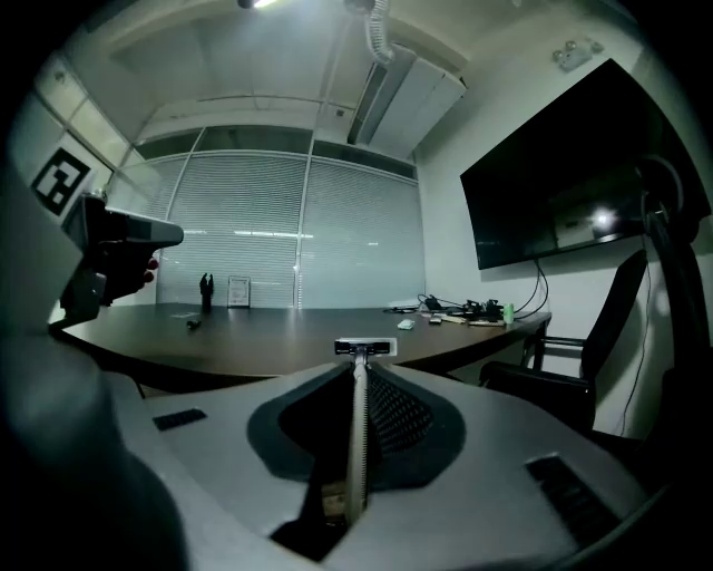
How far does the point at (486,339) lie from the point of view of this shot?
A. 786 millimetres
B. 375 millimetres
B. 375 millimetres
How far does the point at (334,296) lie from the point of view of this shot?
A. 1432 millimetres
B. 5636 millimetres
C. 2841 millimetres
A. 1432 millimetres
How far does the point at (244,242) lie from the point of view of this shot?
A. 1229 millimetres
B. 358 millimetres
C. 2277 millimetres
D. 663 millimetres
A. 1229 millimetres
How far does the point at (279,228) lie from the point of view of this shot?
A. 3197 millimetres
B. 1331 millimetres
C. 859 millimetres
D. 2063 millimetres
B. 1331 millimetres
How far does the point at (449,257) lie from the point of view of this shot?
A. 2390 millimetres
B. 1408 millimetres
B. 1408 millimetres
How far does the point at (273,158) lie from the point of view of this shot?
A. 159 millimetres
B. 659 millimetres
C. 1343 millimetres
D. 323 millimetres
C. 1343 millimetres
